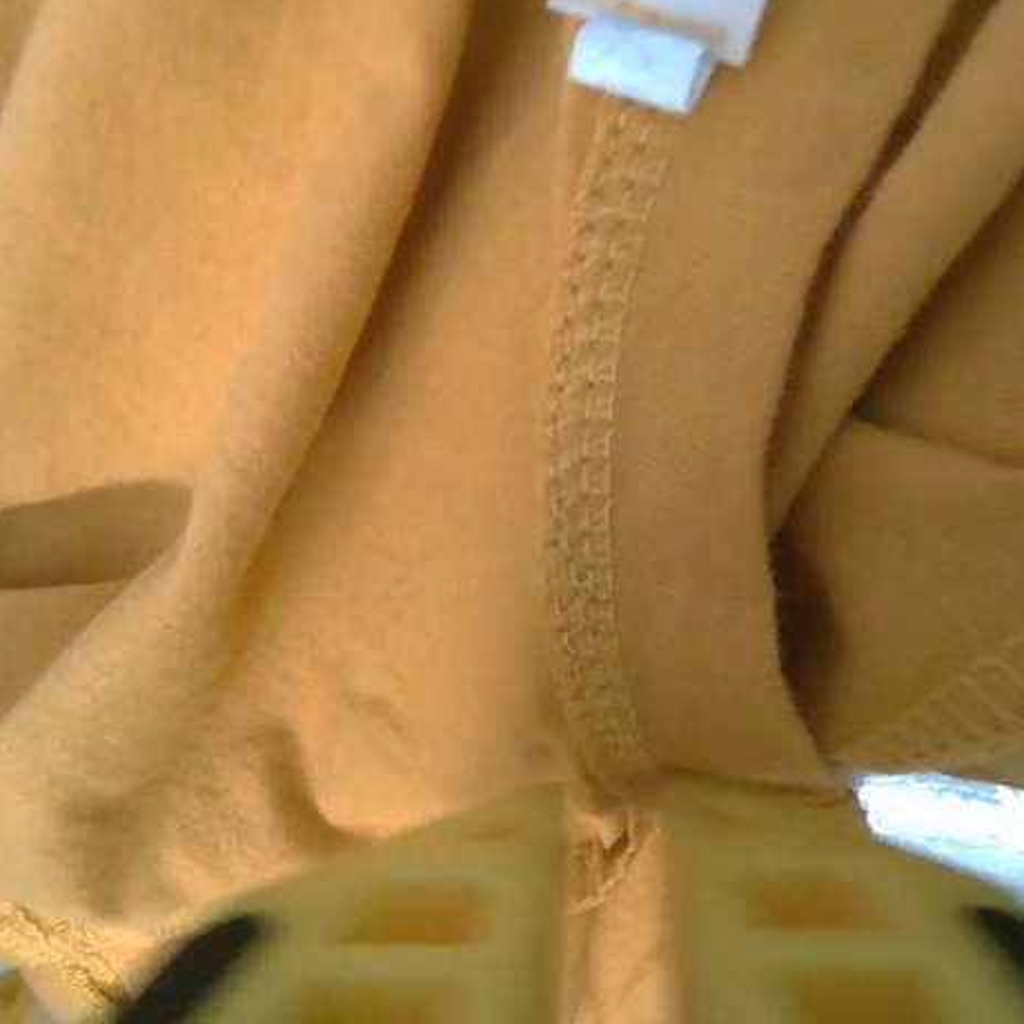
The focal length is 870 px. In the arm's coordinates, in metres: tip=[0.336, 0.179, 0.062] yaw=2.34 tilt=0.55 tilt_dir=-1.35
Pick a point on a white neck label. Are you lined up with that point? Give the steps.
White neck label: pixel (657, 12)
Spot straight below the gripper: (616, 819)
Gap right in the picture ~ 0.011 m
Gap up in the picture ~ 0.076 m
Picture right, in the arm's axes = (cos(yaw), sin(yaw)) = (cos(2.34), sin(2.34)) = (-0.696, 0.718)
Picture up, in the arm's axes = (-sin(yaw), cos(yaw)) = (-0.718, -0.696)
Move = gap right * picture right + gap up * picture up = 0.011 * (-0.696, 0.718) + 0.076 * (-0.718, -0.696) = (-0.062, -0.045) m
New position = tip + move = (0.336, 0.179) + (-0.062, -0.045) = (0.274, 0.134) m
Distance to move = sqrt((-0.062)**2 + (-0.045)**2) = 0.077 m
Lined up (within 0.02 m)? 0.077 >= 0.02, so no
